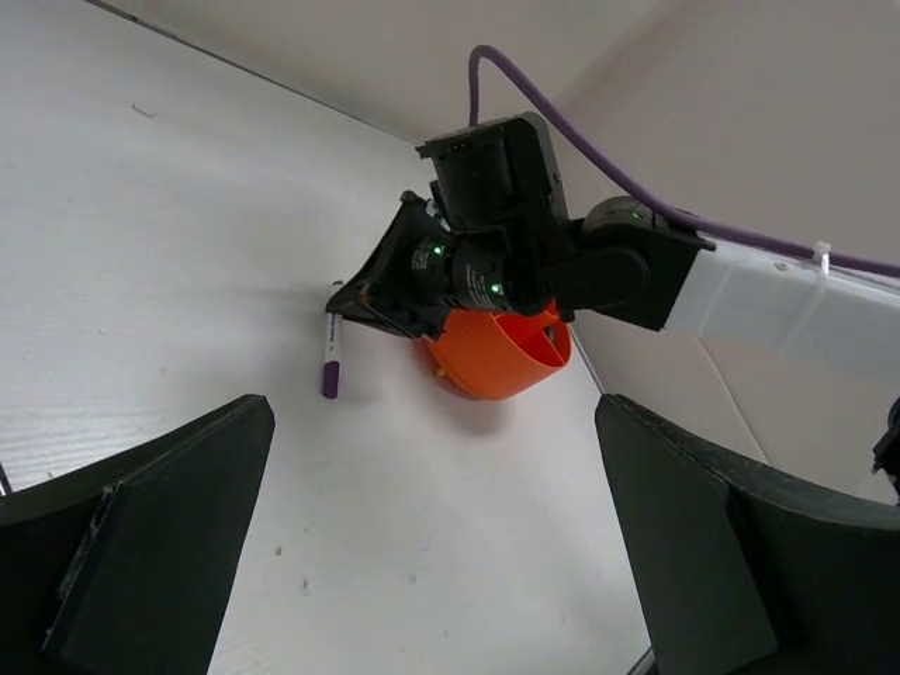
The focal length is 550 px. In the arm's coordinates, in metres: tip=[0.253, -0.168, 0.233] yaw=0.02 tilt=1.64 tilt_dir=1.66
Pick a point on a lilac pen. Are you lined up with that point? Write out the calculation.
Lilac pen: at (332, 319)
Spot straight below the gripper: (135, 616)
Offset right in the image ~ 0.063 m
Offset up in the image ~ 0.255 m
Image right, in the arm's axes = (cos(yaw), sin(yaw)) = (cos(0.02), sin(0.02)) = (1.000, 0.020)
Image up, in the arm's axes = (-sin(yaw), cos(yaw)) = (-0.020, 1.000)
Move = offset right * image right + offset up * image up = 0.063 * (1.000, 0.020) + 0.255 * (-0.020, 1.000) = (0.058, 0.256) m
New position = tip + move = (0.253, -0.168) + (0.058, 0.256) = (0.311, 0.088) m
Length of the move = sqrt(0.058**2 + 0.256**2) = 0.262 m
Lined up (within 0.02 m)? 0.262 >= 0.02, so no
